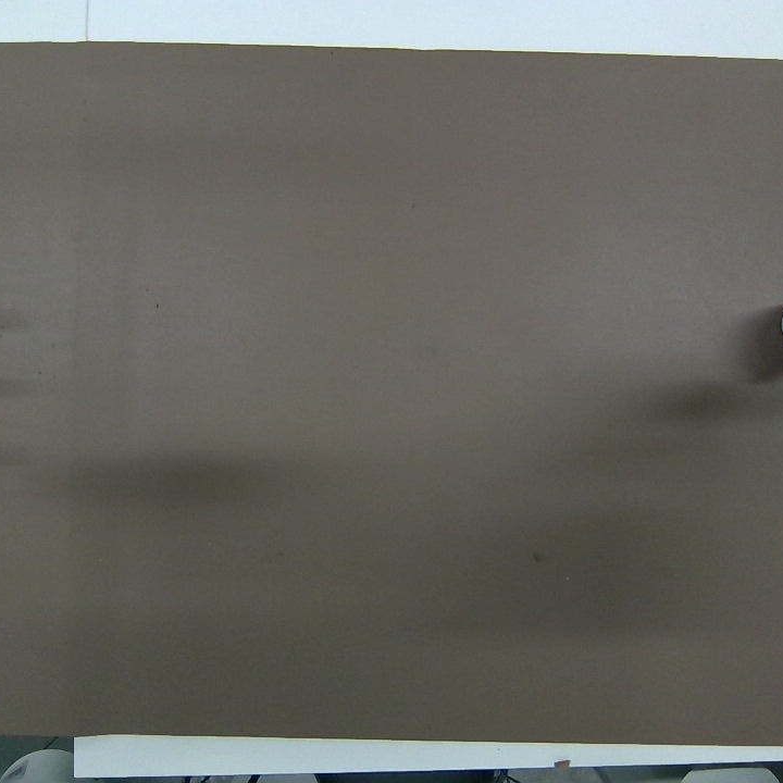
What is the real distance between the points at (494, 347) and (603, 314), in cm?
13.2
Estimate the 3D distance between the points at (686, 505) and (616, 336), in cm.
20.8
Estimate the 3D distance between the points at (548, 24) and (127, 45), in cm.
50.5
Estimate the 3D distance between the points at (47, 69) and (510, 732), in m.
0.936
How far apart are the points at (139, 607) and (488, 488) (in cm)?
41.3
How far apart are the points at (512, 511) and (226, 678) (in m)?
0.368
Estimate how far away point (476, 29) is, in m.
0.891
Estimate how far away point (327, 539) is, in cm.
83.8
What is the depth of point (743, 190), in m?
0.876
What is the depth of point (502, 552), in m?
0.838
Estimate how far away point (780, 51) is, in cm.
88.9
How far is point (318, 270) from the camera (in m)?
0.866
